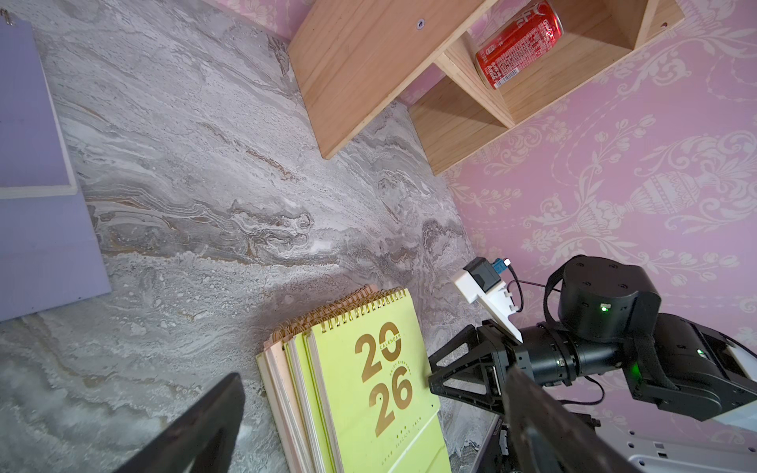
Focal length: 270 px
Q: lateral offset of the spiral binding located at <358, 309> from the end effector's fingertips.
Answer: Left by 1.7 cm
From the fingertips, how far forward (along the gripper axis) is the spiral binding located at <358, 309>?
[A] 65.1 cm
[B] 14.2 cm
[C] 30.4 cm
[D] 139.5 cm
Answer: [B]
